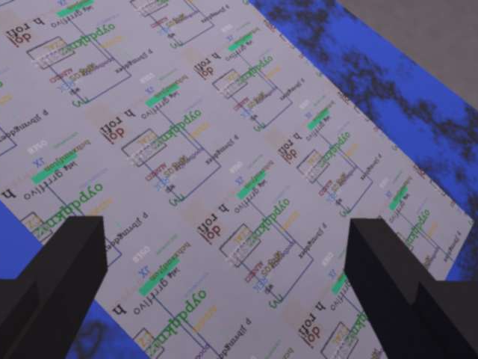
- fingertip plane to the sheet of paper located at 184,166 (centimeters): 10.1
- hand lateral shift for the point at 373,163 (centimeters; positive means right): +9.9
- fingertip approach offset of the point at 373,163 (centimeters): 14.6
- the sheet of paper located at 184,166 lateral side vs the fingertips: left
- fingertips to the point at 417,158 along approach axis (centimeters): 16.2
- side offset from the jaws to the point at 417,158 (centimeters; count right as positive): +13.6
- the point at 157,189 side relative to gripper (left/right): left
